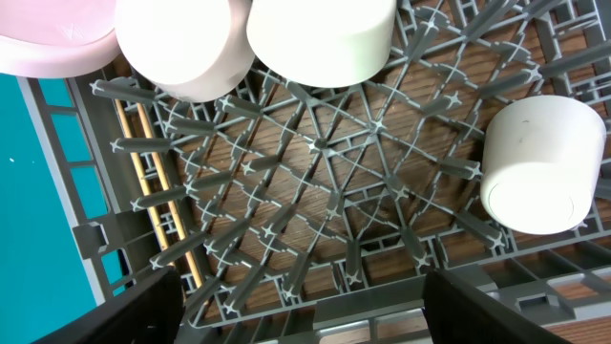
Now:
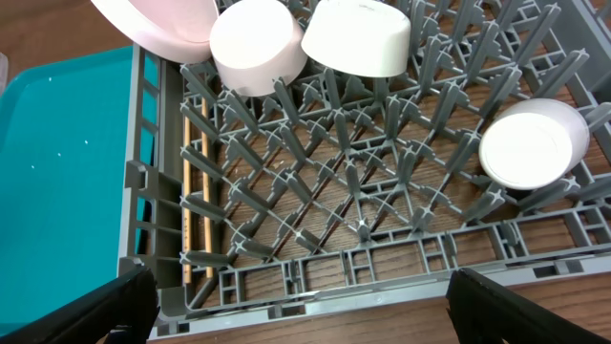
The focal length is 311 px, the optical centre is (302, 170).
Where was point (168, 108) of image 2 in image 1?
[96, 127]
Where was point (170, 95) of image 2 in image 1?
[92, 104]
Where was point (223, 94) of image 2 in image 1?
[159, 89]
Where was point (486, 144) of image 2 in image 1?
[490, 191]
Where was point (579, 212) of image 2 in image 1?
hidden
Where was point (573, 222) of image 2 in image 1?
hidden
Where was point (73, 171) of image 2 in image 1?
[14, 196]
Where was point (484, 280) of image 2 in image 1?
on the gripper
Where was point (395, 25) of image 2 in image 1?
[376, 10]
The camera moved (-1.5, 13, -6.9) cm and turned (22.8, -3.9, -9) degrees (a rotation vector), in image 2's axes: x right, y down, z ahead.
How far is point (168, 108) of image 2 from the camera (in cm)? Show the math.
Match in image 1: (96, 127)
Lens distortion: small
Corrected for the turn = (96, 127) rotated by (-22.8, 3.9, 9) degrees = (124, 222)
Parallax in y = 222 − 108 = 114 px
Pixels from centre = 222 − 170 = 52 px
Depth = (focal length × move down − pixels from centre × move ahead) / parallax = (311 × 13 − 52 × (-6.9)) / 114 = (4043 − (-358.8)) / 114 = 4401.8 / 114 = 38.6 cm
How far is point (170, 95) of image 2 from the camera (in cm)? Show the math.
Match in image 1: (92, 104)
Lens distortion: small
Corrected for the turn = (92, 104) rotated by (-22.8, 3.9, 9) degrees = (128, 200)
Parallax in y = 200 − 95 = 105 px
Pixels from centre = 200 − 170 = 30 px
Depth = (focal length × move down − pixels from centre × move ahead) / parallax = (311 × 13 − 30 × (-6.9)) / 105 = (4043 − (-207)) / 105 = 4250 / 105 = 40.5 cm
